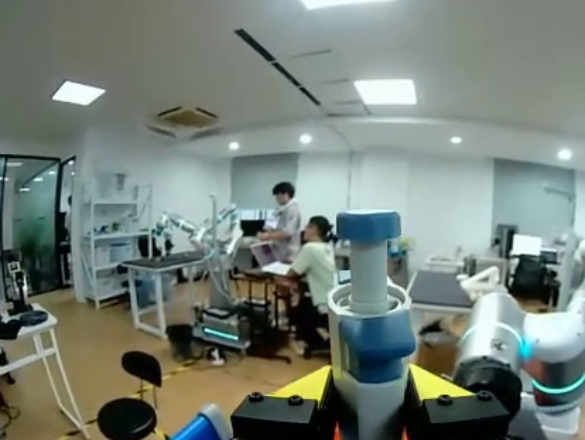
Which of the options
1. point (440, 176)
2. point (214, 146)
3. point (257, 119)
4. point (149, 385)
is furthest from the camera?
point (214, 146)

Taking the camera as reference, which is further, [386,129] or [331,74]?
[386,129]

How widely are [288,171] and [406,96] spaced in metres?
3.38

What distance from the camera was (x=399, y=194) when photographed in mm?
4978

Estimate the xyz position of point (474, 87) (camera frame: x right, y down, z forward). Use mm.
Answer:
(1686, -1399, 2377)

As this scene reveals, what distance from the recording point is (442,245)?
185.08 inches

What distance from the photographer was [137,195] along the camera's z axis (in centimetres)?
462.6

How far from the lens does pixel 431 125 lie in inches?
136.86

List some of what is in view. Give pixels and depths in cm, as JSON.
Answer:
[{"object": "blue-and-white pipette", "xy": [368, 385], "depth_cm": 7.6}]

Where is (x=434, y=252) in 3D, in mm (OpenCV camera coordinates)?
(2438, 541, 4749)

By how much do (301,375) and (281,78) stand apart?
9.061 feet

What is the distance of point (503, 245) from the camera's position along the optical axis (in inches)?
161.95

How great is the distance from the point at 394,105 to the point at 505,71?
1.50 meters

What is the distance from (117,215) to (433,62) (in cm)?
467.0

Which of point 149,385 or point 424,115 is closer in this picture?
point 149,385

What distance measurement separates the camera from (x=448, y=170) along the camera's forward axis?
4.72m

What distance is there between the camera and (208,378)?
208.2 centimetres

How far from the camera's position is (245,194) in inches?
252.92
